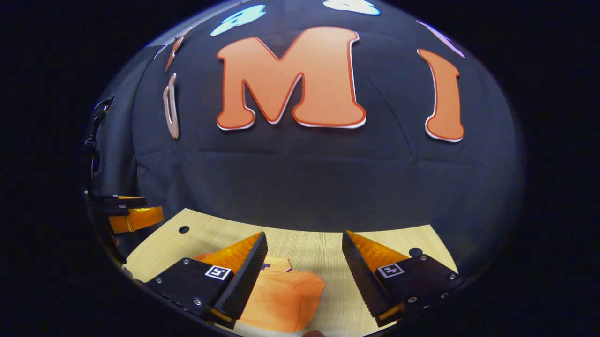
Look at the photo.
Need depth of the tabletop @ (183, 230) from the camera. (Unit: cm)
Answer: 42.5 centimetres
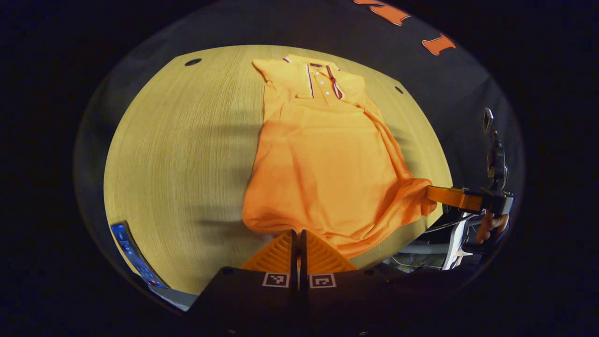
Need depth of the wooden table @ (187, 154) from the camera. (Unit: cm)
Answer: 18.6 centimetres
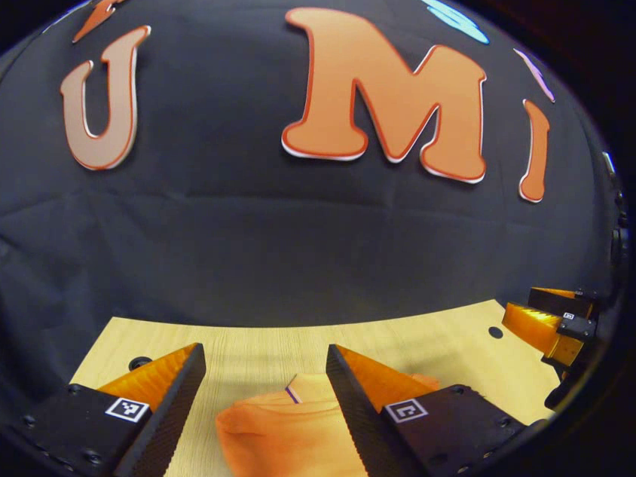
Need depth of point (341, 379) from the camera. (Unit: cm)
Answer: 10.9 centimetres
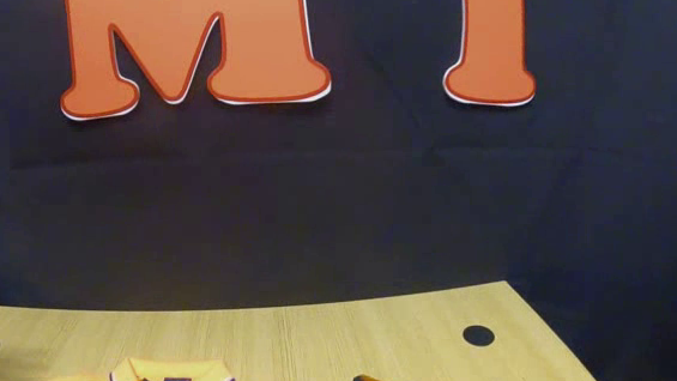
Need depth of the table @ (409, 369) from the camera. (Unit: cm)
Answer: 48.1 centimetres
